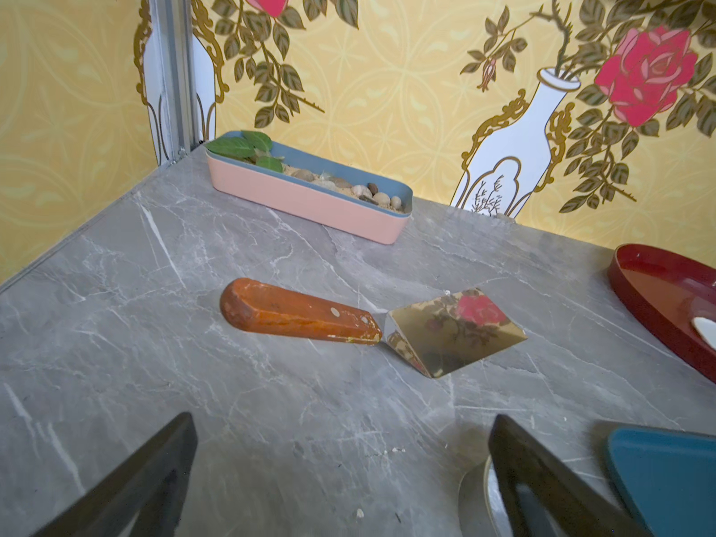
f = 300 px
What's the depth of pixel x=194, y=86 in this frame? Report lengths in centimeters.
44.4 cm
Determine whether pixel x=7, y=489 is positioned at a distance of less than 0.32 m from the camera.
yes
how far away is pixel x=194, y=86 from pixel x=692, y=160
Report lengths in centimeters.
79.7 cm
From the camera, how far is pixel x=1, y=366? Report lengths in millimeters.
172 mm
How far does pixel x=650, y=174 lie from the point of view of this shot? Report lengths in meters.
0.522 m
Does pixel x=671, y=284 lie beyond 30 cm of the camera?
yes
